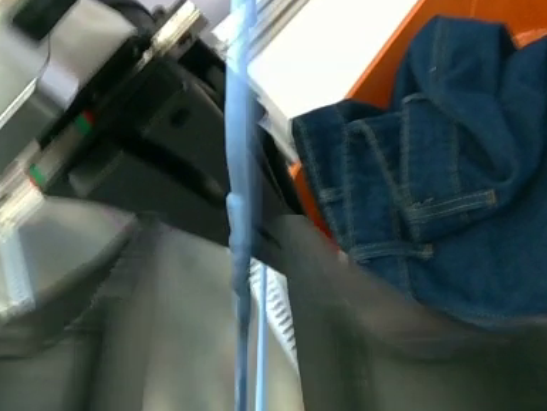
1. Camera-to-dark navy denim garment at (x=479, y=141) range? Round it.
The z-distance from the camera to the dark navy denim garment at (x=479, y=141) is 39 cm.
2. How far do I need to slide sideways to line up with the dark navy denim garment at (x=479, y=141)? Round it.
The side-to-side move that centers the gripper on the dark navy denim garment at (x=479, y=141) is 18 cm right.
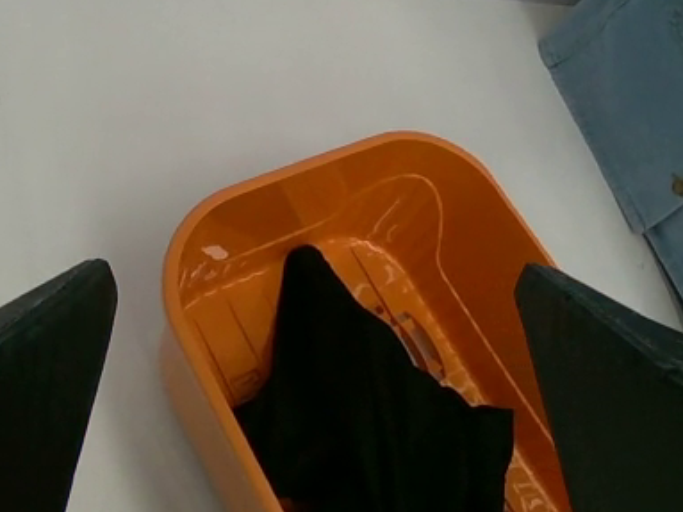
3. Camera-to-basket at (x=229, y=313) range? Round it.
The z-distance from the camera to the basket at (x=229, y=313) is 56 cm.
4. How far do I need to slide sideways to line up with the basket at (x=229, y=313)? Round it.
The side-to-side move that centers the gripper on the basket at (x=229, y=313) is 8 cm left.
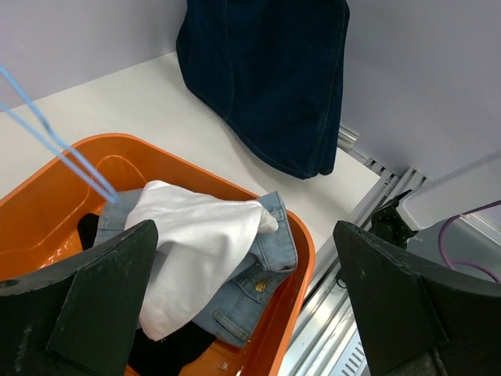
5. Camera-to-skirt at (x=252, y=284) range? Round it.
The z-distance from the camera to the skirt at (x=252, y=284) is 46 cm.
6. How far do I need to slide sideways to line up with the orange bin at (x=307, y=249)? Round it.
The side-to-side move that centers the gripper on the orange bin at (x=307, y=249) is 8 cm right.
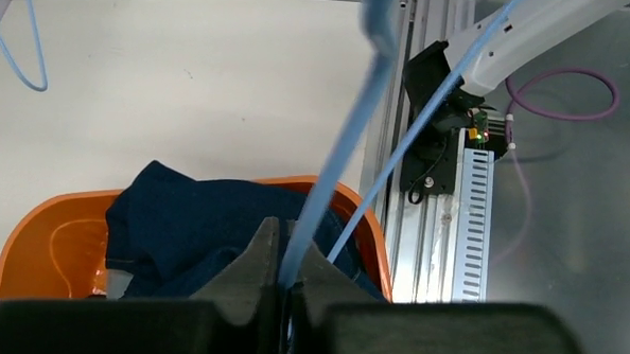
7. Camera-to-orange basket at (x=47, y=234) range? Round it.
The z-distance from the camera to the orange basket at (x=47, y=234) is 45 cm.
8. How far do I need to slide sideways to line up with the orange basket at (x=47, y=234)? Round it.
The side-to-side move that centers the gripper on the orange basket at (x=47, y=234) is 27 cm left.
